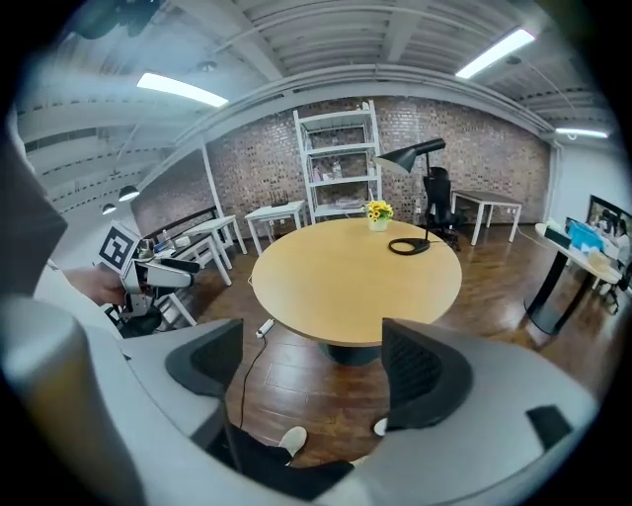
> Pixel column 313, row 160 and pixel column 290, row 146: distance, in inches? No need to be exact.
19
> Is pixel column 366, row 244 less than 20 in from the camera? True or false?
false
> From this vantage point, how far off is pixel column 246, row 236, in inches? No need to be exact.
136
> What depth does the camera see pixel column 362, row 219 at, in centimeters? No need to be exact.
115
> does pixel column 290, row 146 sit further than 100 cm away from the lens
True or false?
true
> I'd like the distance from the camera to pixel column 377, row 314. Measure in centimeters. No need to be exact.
40
